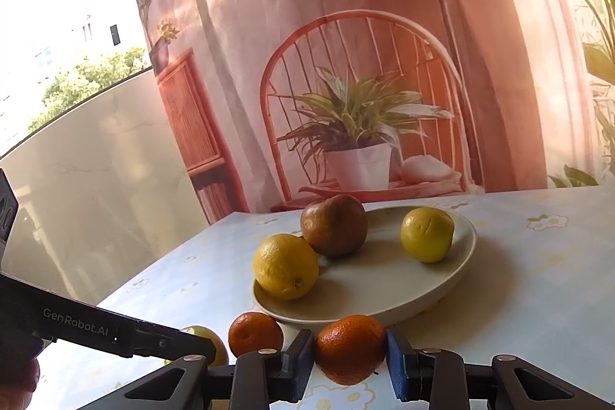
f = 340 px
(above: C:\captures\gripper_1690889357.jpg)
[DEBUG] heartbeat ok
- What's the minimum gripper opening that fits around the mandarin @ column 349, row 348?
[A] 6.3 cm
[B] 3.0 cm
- [B]
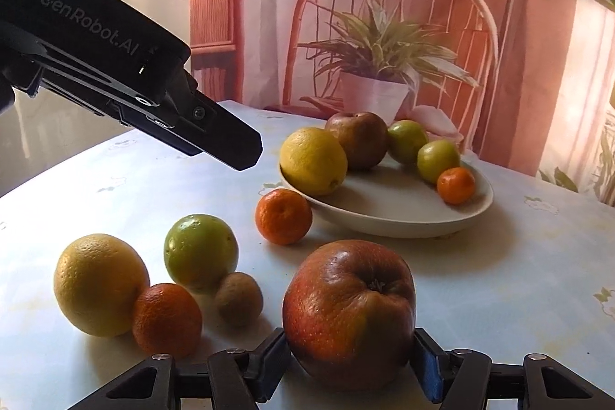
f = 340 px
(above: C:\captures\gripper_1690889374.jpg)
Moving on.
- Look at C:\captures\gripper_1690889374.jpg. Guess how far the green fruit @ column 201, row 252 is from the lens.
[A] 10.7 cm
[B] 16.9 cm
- [B]
